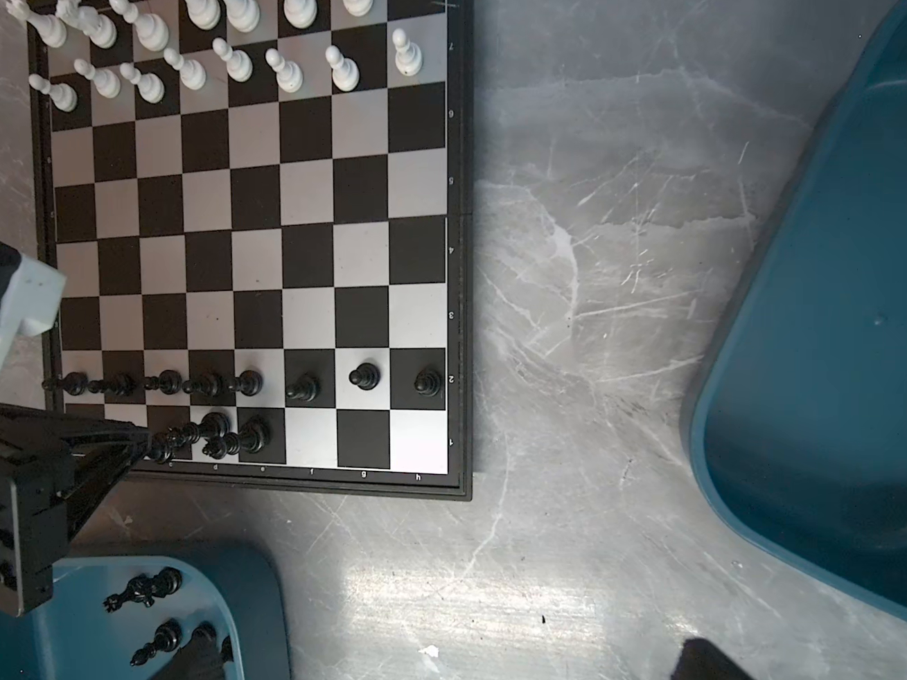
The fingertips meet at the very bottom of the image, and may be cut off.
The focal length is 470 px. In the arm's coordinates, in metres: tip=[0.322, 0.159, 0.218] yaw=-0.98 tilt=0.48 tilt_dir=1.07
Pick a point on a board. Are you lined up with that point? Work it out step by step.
Board: at (260, 231)
Going straight down, the gripper lands at: (518, 466)
Gap right in the image ≈ -0.162 m
Gap up in the image ≈ 0.140 m
Image right, in the arm's axes = (cos(yaw), sin(yaw)) = (cos(-0.98), sin(-0.98)) = (0.557, -0.830)
Image up, in the arm's axes = (-sin(yaw), cos(yaw)) = (0.830, 0.557)
Move = gap right × image right + gap up × image up = -0.162 × (0.557, -0.830) + 0.140 × (0.830, 0.557) = (0.026, 0.212) m
Target = tip + move = (0.322, 0.159) + (0.026, 0.212) = (0.348, 0.371) m
Length of the move = √(0.026² + 0.212²) = 0.214 m
Lined up (within 0.02 m)? 0.214 ≥ 0.02, so no
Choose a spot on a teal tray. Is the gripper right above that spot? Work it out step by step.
Teal tray: at (14, 678)
Going straight down, the gripper lands at: (518, 466)
Gap right in the image ≈ -0.378 m
Gap up in the image ≈ -0.162 m
Image right, in the arm's axes = (cos(yaw), sin(yaw)) = (cos(-0.98), sin(-0.98)) = (0.557, -0.830)
Image up, in the arm's axes = (-sin(yaw), cos(yaw)) = (0.830, 0.557)
Move = gap right × image right + gap up × image up = -0.378 × (0.557, -0.830) + (-0.162) × (0.830, 0.557) = (-0.345, 0.224) m
Target = tip + move = (0.322, 0.159) + (-0.345, 0.224) = (-0.023, 0.383) m
Length of the move = √((-0.345)² + 0.224²) = 0.411 m
Lined up (within 0.02 m)? 0.411 ≥ 0.02, so no
